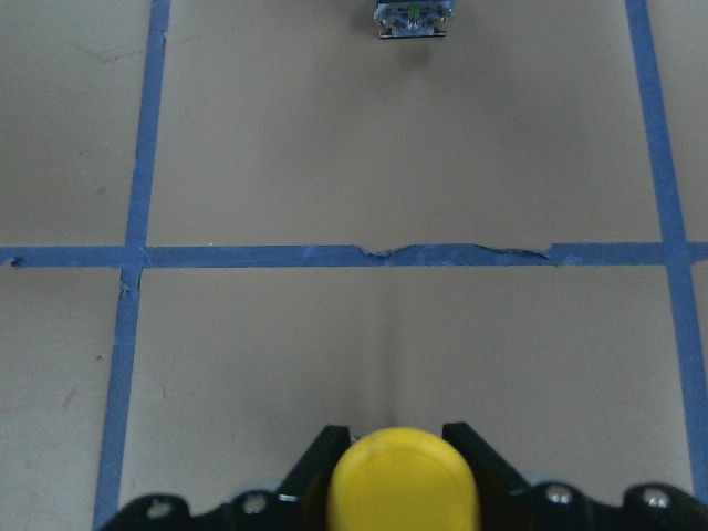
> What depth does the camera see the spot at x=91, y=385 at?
0.225 m.
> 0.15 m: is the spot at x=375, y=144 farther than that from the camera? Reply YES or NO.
YES.
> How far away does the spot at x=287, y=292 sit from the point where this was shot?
0.227 m.
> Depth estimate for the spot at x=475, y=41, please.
0.247 m.
